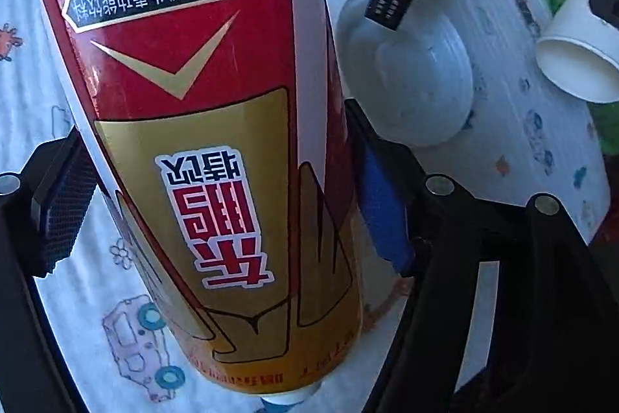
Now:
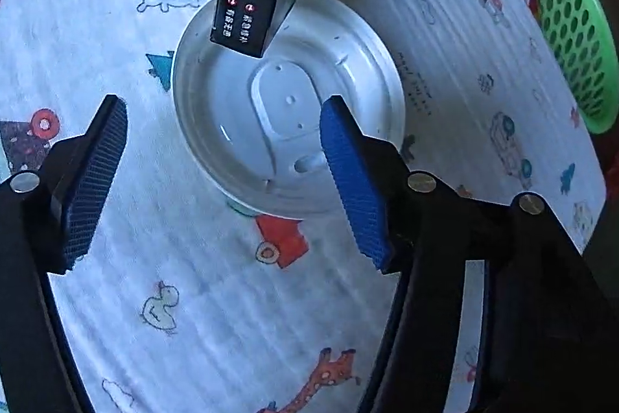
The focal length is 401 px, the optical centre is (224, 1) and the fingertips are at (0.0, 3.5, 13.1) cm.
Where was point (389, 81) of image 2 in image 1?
[463, 67]
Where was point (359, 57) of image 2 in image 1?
[443, 47]
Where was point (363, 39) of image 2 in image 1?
[447, 34]
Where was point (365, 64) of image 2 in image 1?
[447, 53]
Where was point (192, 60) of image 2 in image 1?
[344, 30]
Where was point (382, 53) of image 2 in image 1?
[460, 46]
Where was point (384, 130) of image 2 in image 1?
[456, 103]
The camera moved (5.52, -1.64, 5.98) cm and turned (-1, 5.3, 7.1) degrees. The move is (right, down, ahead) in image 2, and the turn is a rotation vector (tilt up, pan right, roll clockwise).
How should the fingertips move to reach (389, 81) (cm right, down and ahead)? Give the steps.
Match in image 1: (463, 67)
Lens distortion: large, but it has little effect on this depth
With the camera's turn undone = (463, 67) rotated by (1, -5.3, -7.1) degrees = (420, 31)
Disparity in y = 31 − 81 = -50 px
Pixels from centre = 31 − 1 = 30 px
Depth = (focal length × move down − pixels from centre × move ahead) / disparity = (401 × (-1.64) − 30 × 5.98) / (-50) = (-657.64 − 179.4) / (-50) = -837.04 / (-50) = 16.7 cm
Right of the camera ≈ 7.4 cm
Down from the camera ≈ 3.6 cm
Offset = (right, down, depth) − fingertips = (7.4, 3.6, 16.7) − (0.0, 3.5, 13.1) = (7.4, 0.1, 3.6) cm
Between the fingers? no
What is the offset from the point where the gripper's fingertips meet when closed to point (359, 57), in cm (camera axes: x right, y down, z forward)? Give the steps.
Match in image 1: (443, 47)
Lens distortion: large, but it has little effect on this depth
With the camera's turn undone = (443, 47) rotated by (1, -5.3, -7.1) degrees = (400, 14)
Disparity in y = 14 − 57 = -43 px
Pixels from centre = 14 − 1 = 13 px
Depth = (focal length × move down − pixels from centre × move ahead) / disparity = (401 × (-1.64) − 13 × 5.98) / (-43) = (-657.64 − 77.74) / (-43) = -735.38 / (-43) = 17.1 cm
Right of the camera ≈ 6.0 cm
Down from the camera ≈ 2.5 cm
Offset = (right, down, depth) − fingertips = (6.0, 2.5, 17.1) − (0.0, 3.5, 13.1) = (6.0, -1.0, 4.0) cm
Between the fingers? no
